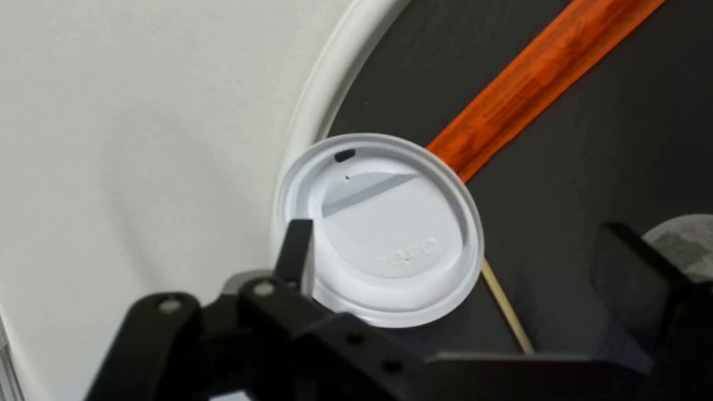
I need to know which of point (692, 351) and point (422, 94) is farther from the camera. Return JSON. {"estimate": "point (422, 94)"}
From where this photo was taken, how far away is the orange strip at (553, 58) in cm? Return JSON. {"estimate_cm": 21.3}
Please tell me the depth of point (122, 11) as seen from the camera. Give it in cm. Return JSON. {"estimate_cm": 23.7}
From where this photo was taken, how far away is point (493, 337) in cm? Return JSON. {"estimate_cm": 27.0}
